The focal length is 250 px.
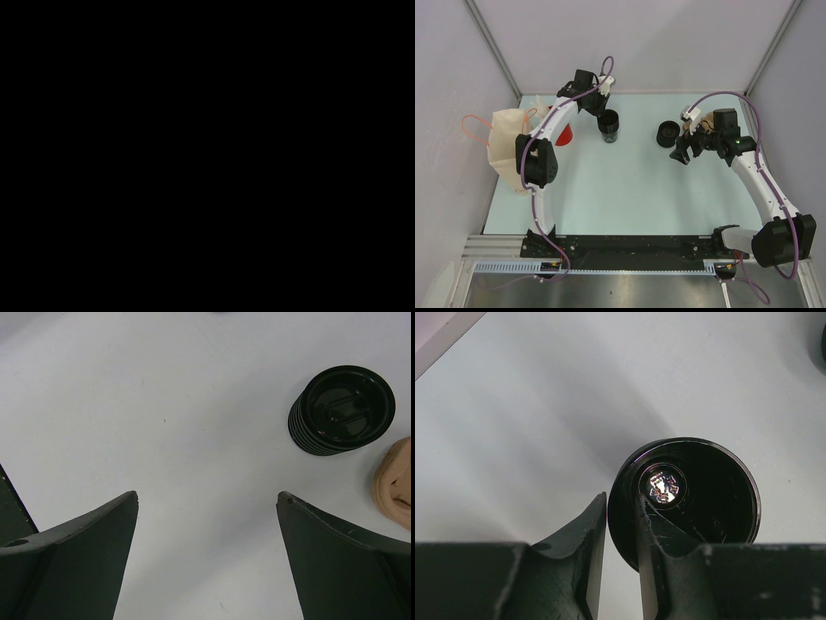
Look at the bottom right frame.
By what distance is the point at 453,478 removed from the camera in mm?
299

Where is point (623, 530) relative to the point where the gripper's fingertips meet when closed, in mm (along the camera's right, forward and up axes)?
(2, 11, -22)

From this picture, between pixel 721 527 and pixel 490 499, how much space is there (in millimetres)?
262

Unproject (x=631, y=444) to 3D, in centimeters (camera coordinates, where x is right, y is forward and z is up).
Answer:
(1.0, 28.6, 2.6)

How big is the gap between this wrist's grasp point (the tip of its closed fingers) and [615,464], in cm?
14.1

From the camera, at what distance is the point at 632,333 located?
27.2 cm

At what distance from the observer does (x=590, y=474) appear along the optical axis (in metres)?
0.29

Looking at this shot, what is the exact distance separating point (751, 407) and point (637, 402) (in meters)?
0.13

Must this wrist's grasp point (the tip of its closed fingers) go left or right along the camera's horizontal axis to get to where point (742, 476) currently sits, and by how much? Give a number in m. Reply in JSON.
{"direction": "right", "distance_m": 0.071}

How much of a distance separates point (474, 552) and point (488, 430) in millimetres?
297

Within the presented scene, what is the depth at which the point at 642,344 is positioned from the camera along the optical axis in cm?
27.3

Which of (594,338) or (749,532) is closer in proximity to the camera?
(749,532)

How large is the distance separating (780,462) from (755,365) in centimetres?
11.1

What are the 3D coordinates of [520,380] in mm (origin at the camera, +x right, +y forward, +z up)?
(-117, 283, 99)

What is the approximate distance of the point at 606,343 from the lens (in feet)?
0.90

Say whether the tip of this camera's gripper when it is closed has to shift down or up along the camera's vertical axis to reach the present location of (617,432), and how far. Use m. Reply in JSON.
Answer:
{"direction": "up", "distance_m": 0.058}

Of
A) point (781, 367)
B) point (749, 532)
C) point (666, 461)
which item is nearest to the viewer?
point (749, 532)

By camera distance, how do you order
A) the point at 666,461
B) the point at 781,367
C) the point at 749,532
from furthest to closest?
the point at 781,367
the point at 666,461
the point at 749,532

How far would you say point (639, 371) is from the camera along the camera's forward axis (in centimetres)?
27.6

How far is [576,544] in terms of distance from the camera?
74mm

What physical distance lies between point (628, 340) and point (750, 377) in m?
0.14

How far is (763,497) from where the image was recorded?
0.29 metres

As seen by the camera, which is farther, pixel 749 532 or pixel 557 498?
pixel 557 498

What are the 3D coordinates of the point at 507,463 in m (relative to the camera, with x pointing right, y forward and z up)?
(-0.135, 0.294, 0.006)

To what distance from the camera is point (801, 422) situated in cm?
27.5

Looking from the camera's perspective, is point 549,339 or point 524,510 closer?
point 549,339

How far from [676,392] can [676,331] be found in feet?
0.21
